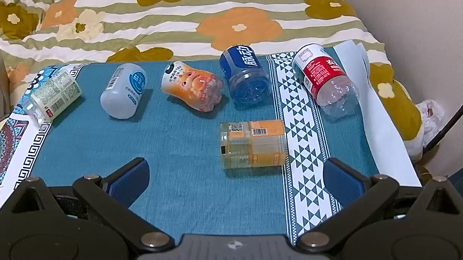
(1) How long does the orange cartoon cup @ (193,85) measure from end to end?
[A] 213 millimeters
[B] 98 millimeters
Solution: B
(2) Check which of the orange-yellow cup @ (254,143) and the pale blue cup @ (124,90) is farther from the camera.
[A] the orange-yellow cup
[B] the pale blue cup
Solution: B
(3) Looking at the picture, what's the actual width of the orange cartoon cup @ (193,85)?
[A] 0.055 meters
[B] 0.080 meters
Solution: A
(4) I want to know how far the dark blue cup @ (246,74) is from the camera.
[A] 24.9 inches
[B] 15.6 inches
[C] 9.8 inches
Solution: B
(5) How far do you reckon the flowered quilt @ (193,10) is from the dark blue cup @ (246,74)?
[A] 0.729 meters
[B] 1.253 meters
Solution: A
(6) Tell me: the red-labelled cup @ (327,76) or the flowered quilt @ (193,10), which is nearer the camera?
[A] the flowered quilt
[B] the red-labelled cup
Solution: B
